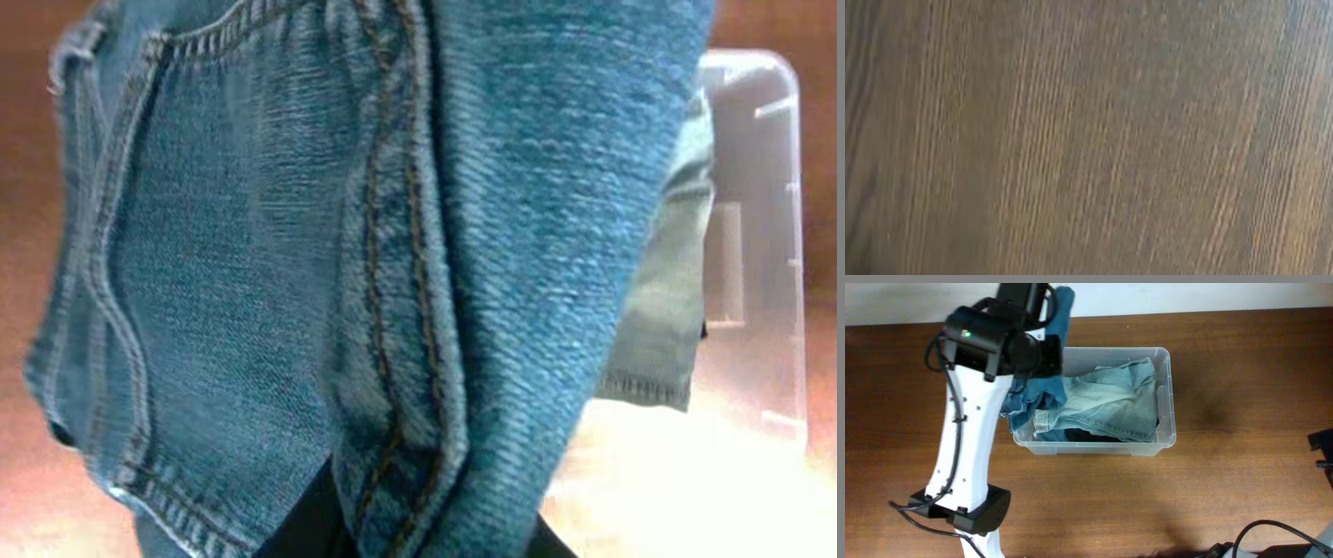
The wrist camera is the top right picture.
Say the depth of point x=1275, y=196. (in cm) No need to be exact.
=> It's about 29 cm away.
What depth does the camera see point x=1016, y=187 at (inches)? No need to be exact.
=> 12 in.
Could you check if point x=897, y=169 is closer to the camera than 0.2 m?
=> no
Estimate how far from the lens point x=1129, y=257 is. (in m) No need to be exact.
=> Somewhere near 0.31 m.
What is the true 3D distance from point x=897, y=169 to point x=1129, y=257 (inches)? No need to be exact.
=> My estimate is 5 in.
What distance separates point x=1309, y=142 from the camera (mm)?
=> 283 mm, roughly.
